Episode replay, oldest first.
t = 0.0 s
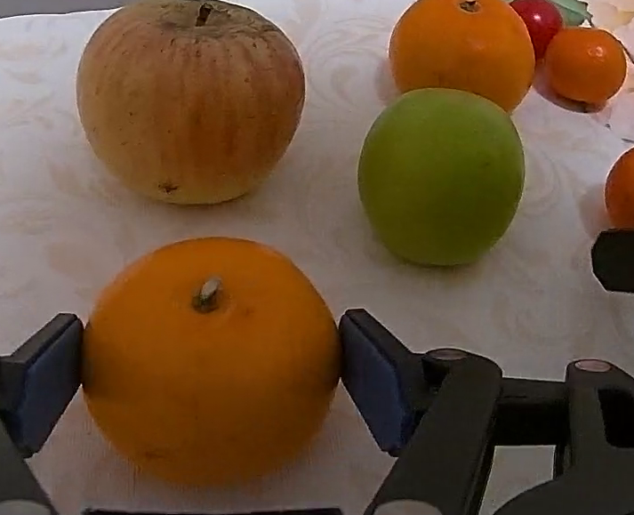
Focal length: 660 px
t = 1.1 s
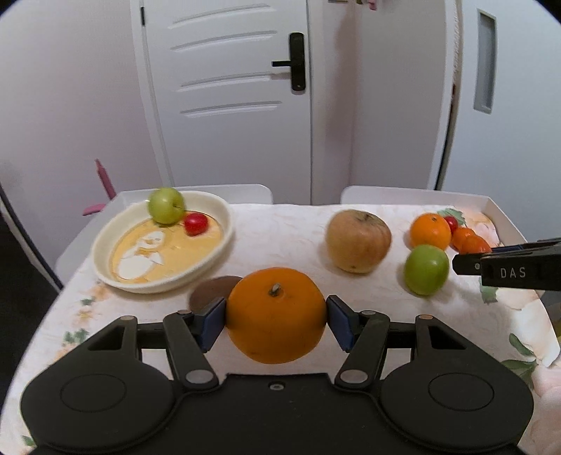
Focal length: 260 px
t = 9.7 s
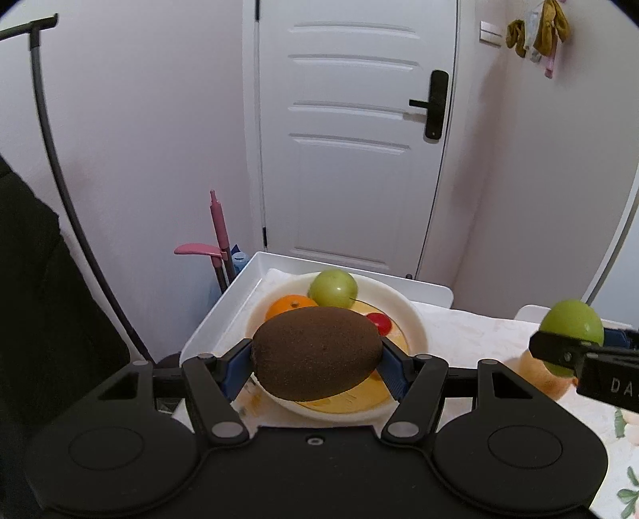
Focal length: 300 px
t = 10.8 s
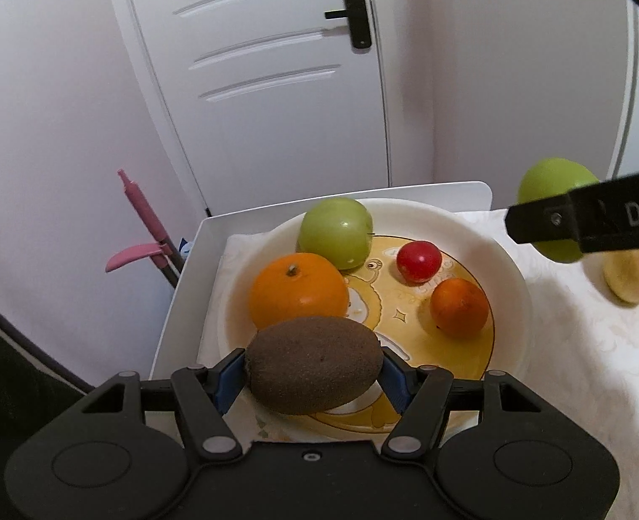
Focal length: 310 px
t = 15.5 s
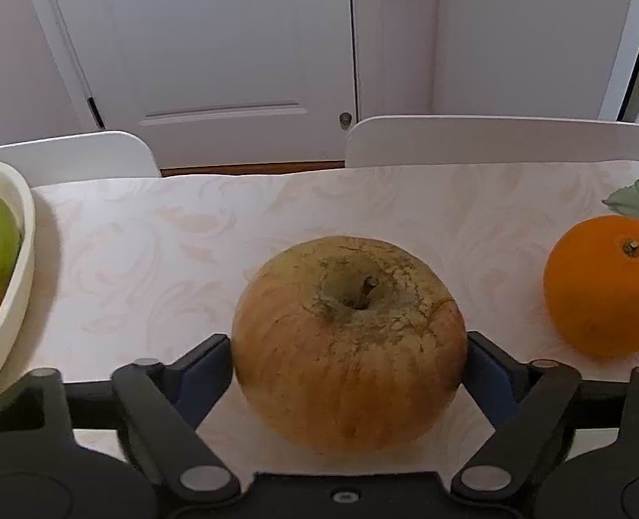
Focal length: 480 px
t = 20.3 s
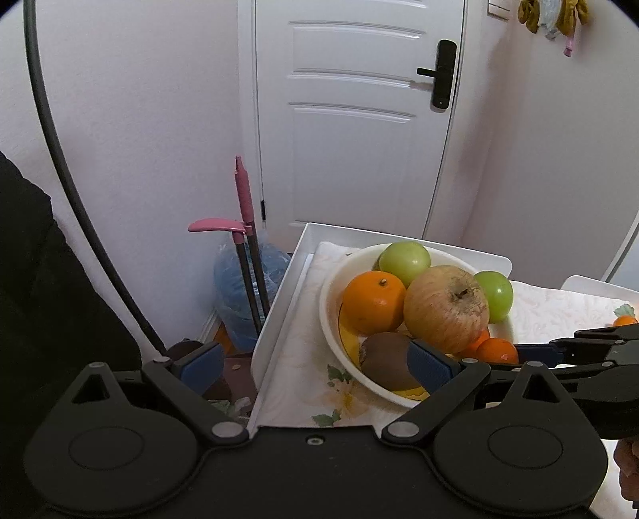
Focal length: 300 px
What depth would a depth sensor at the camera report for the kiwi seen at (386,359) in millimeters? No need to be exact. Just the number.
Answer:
222
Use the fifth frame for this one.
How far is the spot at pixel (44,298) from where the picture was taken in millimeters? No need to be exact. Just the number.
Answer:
218
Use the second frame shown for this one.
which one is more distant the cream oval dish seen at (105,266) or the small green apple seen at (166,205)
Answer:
small green apple
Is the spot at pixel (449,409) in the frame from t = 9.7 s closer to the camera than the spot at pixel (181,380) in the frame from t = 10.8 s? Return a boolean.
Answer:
false
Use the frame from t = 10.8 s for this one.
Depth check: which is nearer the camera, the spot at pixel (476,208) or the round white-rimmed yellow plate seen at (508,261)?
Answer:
round white-rimmed yellow plate seen at (508,261)
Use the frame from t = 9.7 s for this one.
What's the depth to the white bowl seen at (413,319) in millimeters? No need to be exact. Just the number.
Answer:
332
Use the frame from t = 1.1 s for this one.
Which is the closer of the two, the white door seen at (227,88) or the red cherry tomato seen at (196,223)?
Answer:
red cherry tomato
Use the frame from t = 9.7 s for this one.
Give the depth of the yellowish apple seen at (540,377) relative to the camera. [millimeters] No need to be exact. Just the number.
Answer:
233
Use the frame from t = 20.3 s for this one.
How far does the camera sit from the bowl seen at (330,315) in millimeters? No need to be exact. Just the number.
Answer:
266
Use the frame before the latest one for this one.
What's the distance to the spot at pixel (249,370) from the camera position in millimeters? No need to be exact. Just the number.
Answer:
128
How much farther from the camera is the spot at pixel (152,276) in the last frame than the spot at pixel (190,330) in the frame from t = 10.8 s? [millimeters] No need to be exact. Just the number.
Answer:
551
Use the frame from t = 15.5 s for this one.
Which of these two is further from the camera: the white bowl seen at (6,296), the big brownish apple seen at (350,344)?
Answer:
white bowl
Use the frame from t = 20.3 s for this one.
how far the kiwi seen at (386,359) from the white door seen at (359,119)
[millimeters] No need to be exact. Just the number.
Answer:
1066
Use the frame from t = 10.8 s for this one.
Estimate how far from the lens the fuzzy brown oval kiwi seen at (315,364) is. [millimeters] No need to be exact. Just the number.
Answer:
121
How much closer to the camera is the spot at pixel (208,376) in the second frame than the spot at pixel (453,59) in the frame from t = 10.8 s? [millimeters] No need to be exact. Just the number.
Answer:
693
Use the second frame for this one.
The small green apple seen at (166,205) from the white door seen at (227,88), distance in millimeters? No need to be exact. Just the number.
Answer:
967
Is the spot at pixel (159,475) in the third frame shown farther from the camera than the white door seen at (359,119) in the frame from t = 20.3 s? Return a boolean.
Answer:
false
